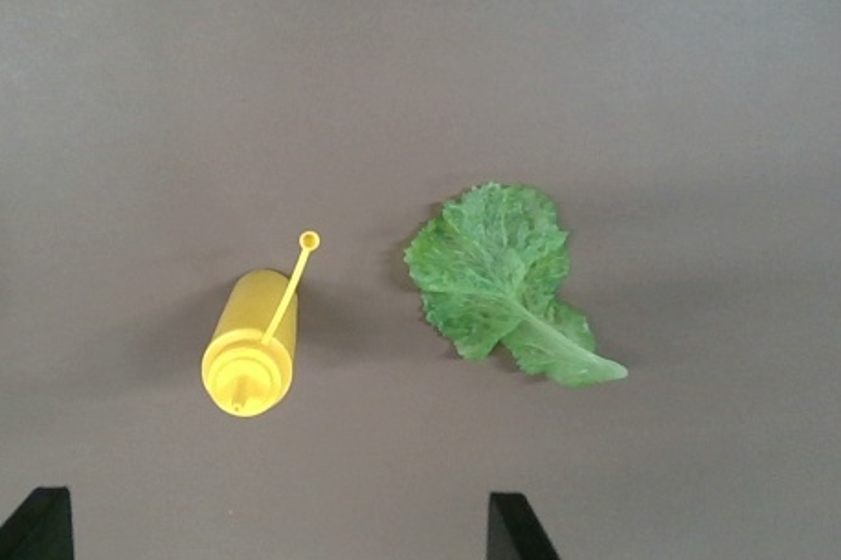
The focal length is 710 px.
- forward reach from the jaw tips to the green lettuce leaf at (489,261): 12.8 inches
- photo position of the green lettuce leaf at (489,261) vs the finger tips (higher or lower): Higher
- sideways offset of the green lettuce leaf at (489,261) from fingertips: Right: 4.7 inches
